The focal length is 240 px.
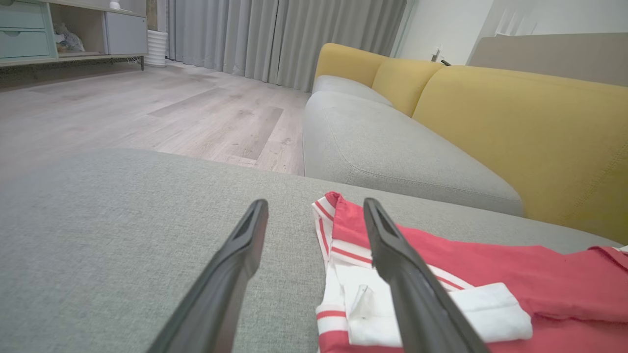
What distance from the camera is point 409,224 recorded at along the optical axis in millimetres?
292

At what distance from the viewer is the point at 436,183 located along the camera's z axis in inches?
22.62

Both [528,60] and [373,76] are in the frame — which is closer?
[528,60]

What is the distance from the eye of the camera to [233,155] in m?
1.19

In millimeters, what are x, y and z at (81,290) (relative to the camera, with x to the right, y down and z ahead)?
(-150, 67, 147)

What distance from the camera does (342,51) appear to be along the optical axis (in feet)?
8.15

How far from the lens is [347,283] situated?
177 mm

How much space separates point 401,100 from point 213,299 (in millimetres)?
1900

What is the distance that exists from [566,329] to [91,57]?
2634mm

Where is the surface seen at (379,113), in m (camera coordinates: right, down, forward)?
(0.284, -0.320, 1.037)

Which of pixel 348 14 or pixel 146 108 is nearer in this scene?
pixel 146 108

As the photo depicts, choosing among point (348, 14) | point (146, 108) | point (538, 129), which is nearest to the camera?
point (538, 129)

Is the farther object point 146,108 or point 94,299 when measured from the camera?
point 146,108

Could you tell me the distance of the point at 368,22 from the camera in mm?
3038

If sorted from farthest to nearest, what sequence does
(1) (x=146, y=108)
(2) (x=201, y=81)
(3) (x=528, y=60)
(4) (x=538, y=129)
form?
(2) (x=201, y=81), (1) (x=146, y=108), (3) (x=528, y=60), (4) (x=538, y=129)

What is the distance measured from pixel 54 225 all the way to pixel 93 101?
1.70 m

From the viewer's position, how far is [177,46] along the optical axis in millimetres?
3125

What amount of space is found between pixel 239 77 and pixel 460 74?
2.85m

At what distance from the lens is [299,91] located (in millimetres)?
3273

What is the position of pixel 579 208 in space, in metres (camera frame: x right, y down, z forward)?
(0.668, 0.054, 0.567)

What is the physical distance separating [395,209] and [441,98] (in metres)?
1.18

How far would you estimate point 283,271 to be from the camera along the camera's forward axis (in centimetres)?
19.2

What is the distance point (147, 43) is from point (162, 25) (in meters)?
0.85
